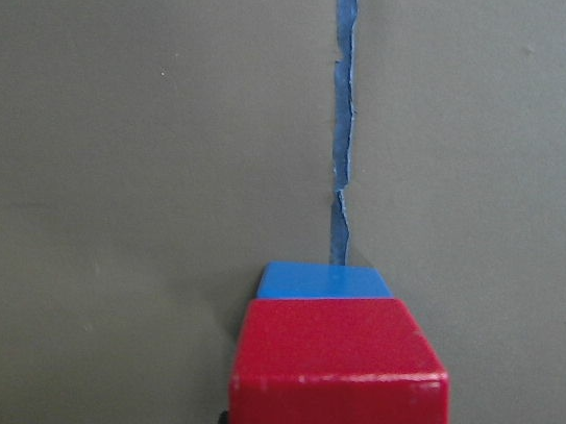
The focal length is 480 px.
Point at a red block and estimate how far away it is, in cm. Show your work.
Position in the image: (320, 360)
Endpoints: (236, 361), (440, 361)
Size in pixels = 440 - 236 = 204 px
Actual size ≈ 5.4 cm
Depth = focal length * actual size / size in pixels = 480 * 5.4 / 204 = 12.7 cm
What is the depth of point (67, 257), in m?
0.22
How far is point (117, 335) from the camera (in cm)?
22.4
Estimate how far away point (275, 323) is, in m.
0.15
